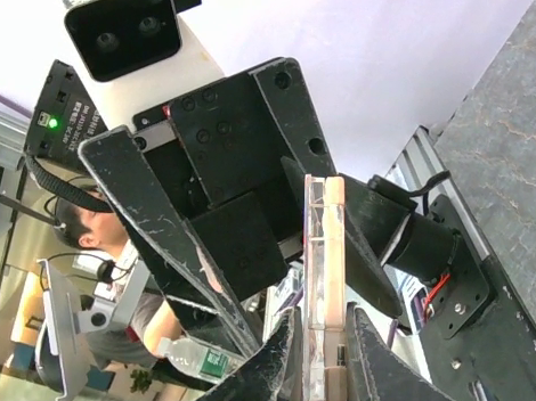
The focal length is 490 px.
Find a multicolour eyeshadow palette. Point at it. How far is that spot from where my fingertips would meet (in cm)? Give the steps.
Where the fingertips would meet: at (326, 318), depth: about 15.0 cm
Multicolour eyeshadow palette: at (323, 250), depth: about 14.2 cm
Forward = object depth - fingertip depth = 14.2 - 15.0 = -0.8 cm
Right of the fingertips: about -0.1 cm
Down from the fingertips: about -2.0 cm
Total distance = sqrt(forward^2 + right^2 + down^2) = sqrt((-0.8)^2 + (-0.1)^2 + (-2.0)^2) = 2.2 cm
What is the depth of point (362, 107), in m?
0.755
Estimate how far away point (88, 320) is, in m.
0.809
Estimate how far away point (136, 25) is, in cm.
19.9
